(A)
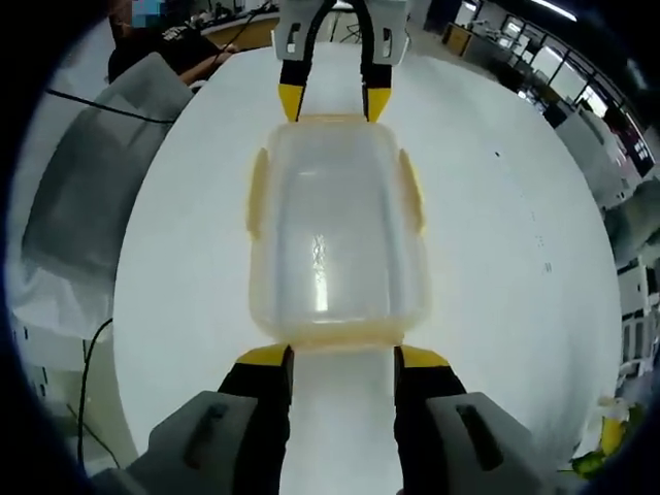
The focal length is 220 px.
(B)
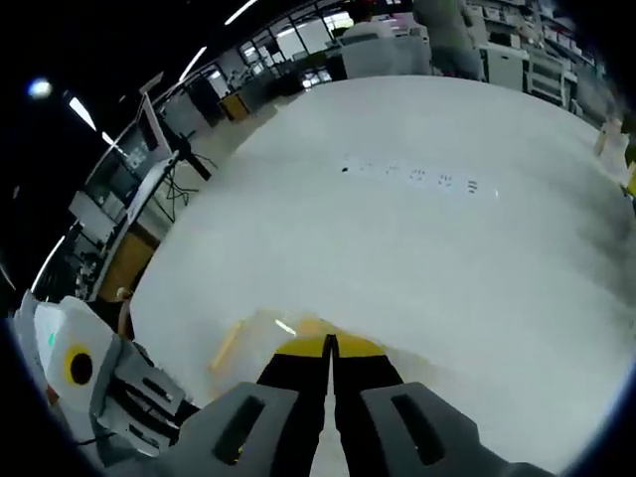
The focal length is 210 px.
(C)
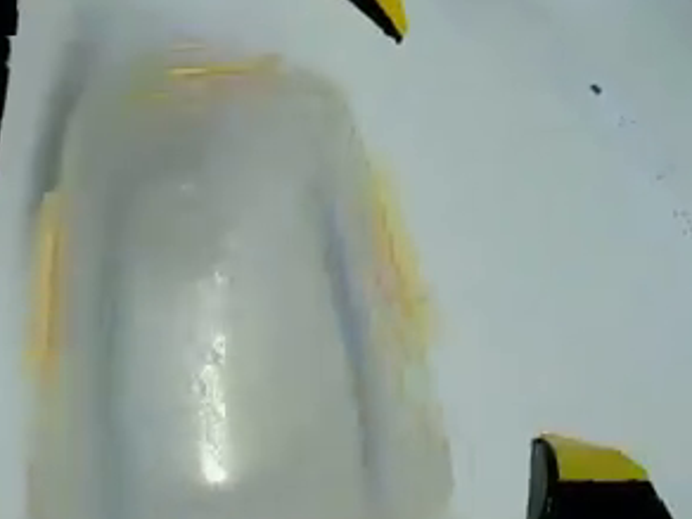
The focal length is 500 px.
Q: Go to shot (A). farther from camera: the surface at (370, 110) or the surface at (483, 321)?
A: The surface at (483, 321).
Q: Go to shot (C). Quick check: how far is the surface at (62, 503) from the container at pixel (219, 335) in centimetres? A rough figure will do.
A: Roughly 10 centimeters.
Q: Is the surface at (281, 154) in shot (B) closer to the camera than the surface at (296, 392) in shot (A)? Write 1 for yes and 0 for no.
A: 0
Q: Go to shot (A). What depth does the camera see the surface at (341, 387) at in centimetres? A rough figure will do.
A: Roughly 16 centimeters.
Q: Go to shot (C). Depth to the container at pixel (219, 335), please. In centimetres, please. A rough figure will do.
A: Roughly 21 centimeters.
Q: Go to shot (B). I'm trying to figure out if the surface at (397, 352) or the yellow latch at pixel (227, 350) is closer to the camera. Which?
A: The surface at (397, 352).
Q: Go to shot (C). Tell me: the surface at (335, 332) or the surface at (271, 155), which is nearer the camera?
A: The surface at (335, 332).
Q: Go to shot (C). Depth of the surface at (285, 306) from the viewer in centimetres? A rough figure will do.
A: Roughly 22 centimeters.
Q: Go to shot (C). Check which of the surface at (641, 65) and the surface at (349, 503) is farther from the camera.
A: The surface at (641, 65).
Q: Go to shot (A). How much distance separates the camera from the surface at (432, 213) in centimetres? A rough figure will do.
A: Roughly 23 centimeters.
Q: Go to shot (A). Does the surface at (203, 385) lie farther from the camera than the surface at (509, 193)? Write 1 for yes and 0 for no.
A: 0
